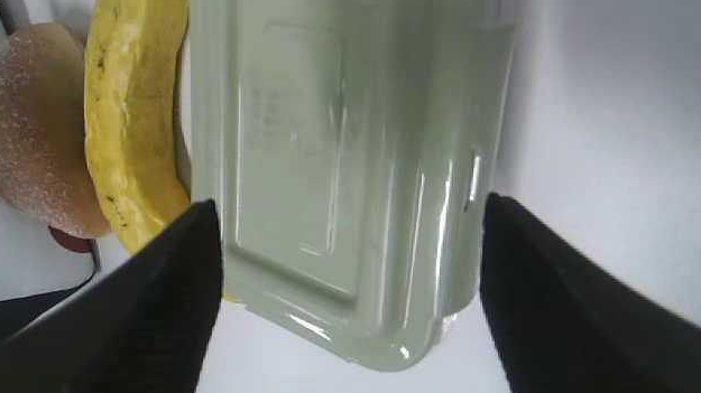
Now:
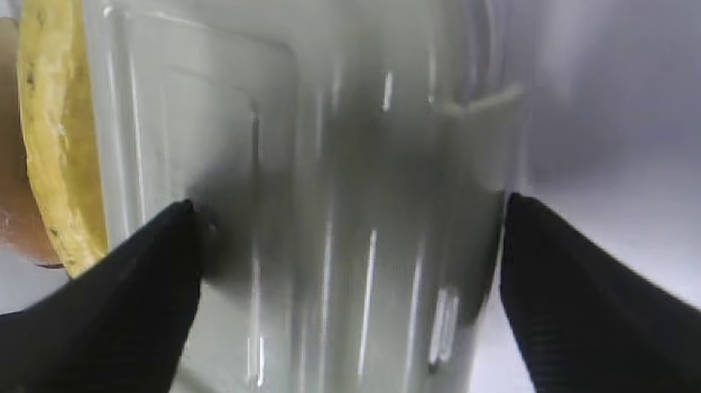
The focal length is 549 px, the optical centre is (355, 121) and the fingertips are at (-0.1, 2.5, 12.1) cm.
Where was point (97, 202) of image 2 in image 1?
[150, 170]
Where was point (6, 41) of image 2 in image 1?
[59, 41]
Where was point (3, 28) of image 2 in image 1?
[55, 31]
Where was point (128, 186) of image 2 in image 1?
[227, 119]
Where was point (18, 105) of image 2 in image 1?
[81, 90]
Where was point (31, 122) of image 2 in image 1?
[97, 101]
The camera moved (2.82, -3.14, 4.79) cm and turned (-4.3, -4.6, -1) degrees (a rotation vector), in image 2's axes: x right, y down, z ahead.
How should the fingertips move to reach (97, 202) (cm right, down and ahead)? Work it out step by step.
Match in image 1: (150, 170)
Lens distortion: small
With the camera's turn undone = (150, 170) rotated by (4.3, 4.6, 1) degrees = (199, 125)
Disparity in x = 199 - 97 = 102 px
Pixels from centre = 199 - 355 = -156 px
Depth = (focal length · move right - pixels from centre · move ahead) / disparity = (549 · 2.82 - (-156) · 4.79) / 102 = (1548.18 - (-747.24)) / 102 = 2295.42 / 102 = 22.5 cm
Right of the camera = (x - centre x) · depth / focal length = (97 - 355) · 22.5 / 549 = -10.6 cm
Down from the camera = (y - centre y) · depth / focal length = (202 - 121) · 22.5 / 549 = 3.3 cm
Offset = (right, down, depth) - fingertips = (-10.6, 3.3, 22.5) - (-0.1, 2.5, 12.1) = (-10.5, 0.8, 10.4) cm
Between the fingers? no
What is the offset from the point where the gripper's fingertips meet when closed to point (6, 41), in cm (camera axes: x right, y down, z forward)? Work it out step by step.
Match in image 1: (59, 41)
Lens distortion: small
With the camera's turn undone = (59, 41) rotated by (4.3, 4.6, 1) degrees = (112, -2)
Disparity in x = 112 - 6 = 106 px
Pixels from centre = 112 - 355 = -243 px
Depth = (focal length · move right - pixels from centre · move ahead) / disparity = (549 · 2.82 - (-243) · 4.79) / 106 = (1548.18 - (-1163.97)) / 106 = 2712.15 / 106 = 25.6 cm
Right of the camera ≈ -16.1 cm
Down from the camera ≈ -3.7 cm
Offset = (right, down, depth) - fingertips = (-16.1, -3.7, 25.6) - (-0.1, 2.5, 12.1) = (-16.0, -6.2, 13.5) cm
Between the fingers? no
